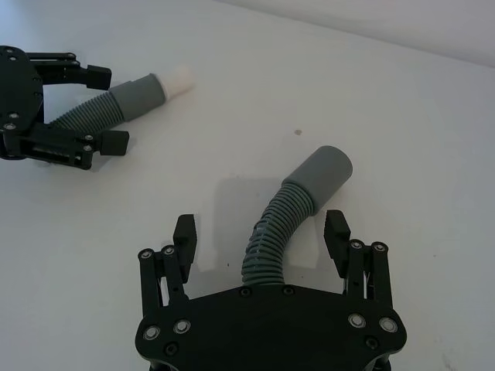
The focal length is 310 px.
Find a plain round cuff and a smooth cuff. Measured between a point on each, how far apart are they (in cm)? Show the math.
Plain round cuff: pixel (321, 174), depth ~ 17.7 cm
Smooth cuff: pixel (140, 93), depth ~ 23.2 cm
Offset in the image plane ~ 14.1 cm
Depth offset = 23.2 - 17.7 = 5.5 cm
Total distance = sqrt(offset in the image plane**2 + depth offset**2) = sqrt(14.1**2 + 5.5**2) = 15.1 cm
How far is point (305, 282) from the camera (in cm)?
17.9
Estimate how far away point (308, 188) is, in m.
0.168
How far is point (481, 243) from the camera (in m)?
0.188
